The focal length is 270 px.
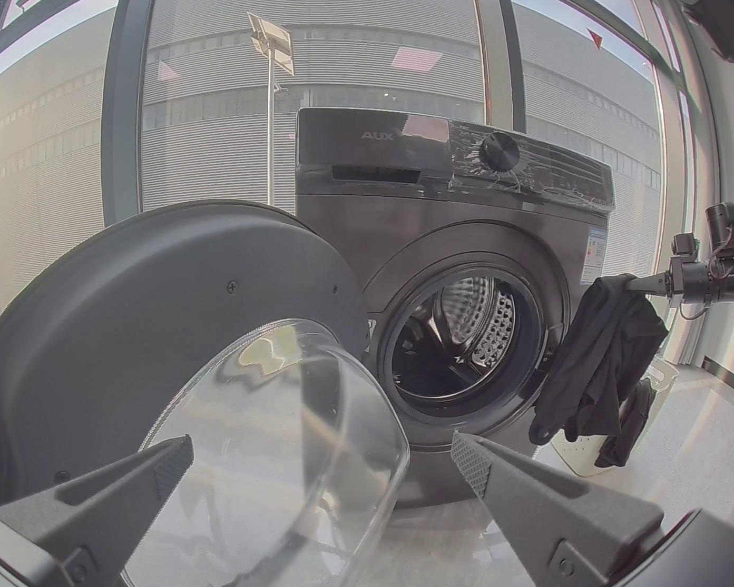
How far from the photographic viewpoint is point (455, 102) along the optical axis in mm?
962

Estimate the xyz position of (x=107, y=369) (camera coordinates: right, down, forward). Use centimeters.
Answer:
(-10.7, 3.2, 8.0)

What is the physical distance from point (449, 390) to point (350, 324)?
410mm

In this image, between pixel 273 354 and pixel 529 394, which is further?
pixel 529 394

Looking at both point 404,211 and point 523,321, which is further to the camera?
point 523,321

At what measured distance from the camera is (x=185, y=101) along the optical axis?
78.6 cm

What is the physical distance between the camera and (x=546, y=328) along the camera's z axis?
0.50 metres

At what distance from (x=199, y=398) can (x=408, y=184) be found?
0.35m

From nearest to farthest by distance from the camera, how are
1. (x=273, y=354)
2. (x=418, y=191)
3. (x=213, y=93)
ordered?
(x=273, y=354)
(x=418, y=191)
(x=213, y=93)

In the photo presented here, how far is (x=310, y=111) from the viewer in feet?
1.07

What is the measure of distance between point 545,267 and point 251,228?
493 millimetres

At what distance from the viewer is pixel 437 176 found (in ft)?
1.21

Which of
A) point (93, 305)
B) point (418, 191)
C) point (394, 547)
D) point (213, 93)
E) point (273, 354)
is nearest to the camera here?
point (93, 305)

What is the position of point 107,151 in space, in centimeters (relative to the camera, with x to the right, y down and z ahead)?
(-90.5, -53.7, 64.3)

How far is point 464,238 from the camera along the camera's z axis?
1.366ft

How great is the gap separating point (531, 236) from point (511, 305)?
15.5 centimetres

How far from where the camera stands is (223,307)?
5.54 inches

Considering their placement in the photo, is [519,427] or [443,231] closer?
[443,231]

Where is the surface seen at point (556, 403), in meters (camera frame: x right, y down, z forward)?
(0.339, 0.186, 0.422)

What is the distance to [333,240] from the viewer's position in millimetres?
379

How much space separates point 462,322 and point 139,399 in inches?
32.48

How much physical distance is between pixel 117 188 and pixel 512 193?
1.19 m

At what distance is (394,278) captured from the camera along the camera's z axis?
0.42 meters
